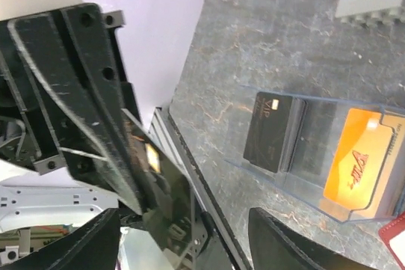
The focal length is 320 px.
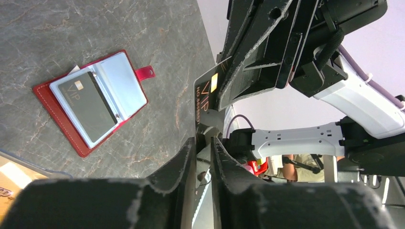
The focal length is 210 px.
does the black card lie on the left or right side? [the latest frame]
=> left
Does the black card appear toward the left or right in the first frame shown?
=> right
